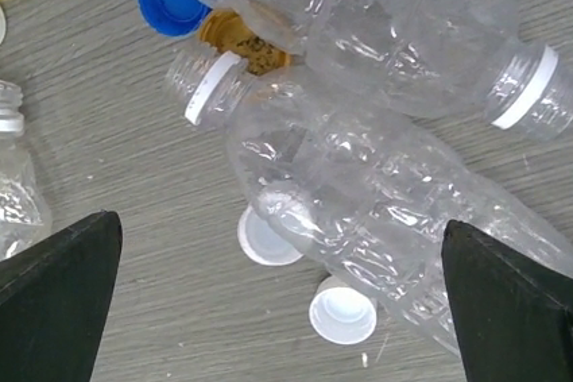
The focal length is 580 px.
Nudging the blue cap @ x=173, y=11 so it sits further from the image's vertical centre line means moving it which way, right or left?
left

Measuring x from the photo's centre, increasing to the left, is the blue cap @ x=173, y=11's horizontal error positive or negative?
positive

